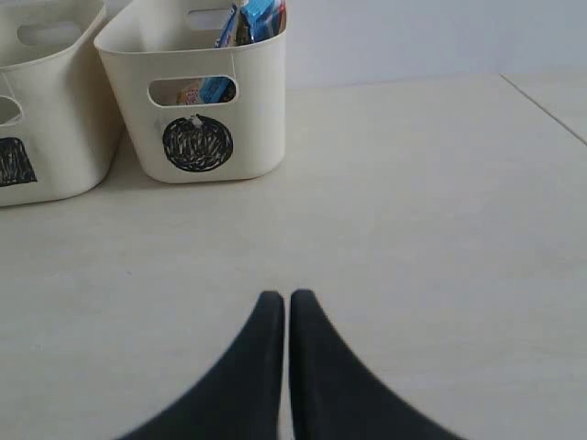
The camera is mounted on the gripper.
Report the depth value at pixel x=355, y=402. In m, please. 0.07
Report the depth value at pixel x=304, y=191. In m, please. 0.46
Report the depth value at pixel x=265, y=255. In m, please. 0.39
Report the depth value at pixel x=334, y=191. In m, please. 0.46
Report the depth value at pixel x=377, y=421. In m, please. 0.06
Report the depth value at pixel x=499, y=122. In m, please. 0.56
